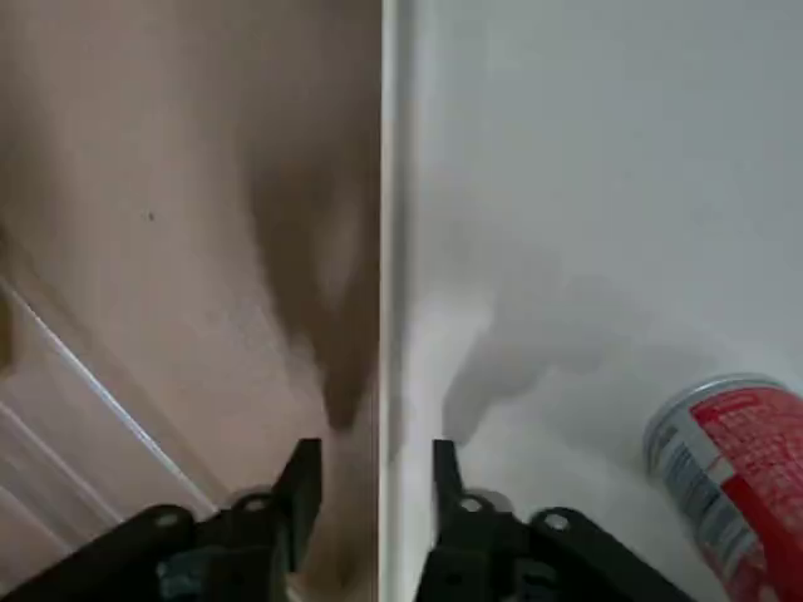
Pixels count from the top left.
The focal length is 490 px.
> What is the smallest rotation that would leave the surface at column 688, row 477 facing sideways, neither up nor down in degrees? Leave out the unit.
0
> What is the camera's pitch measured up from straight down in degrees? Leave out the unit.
24
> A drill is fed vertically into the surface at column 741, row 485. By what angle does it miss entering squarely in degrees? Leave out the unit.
86
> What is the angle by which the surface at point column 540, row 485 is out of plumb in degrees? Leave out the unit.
90
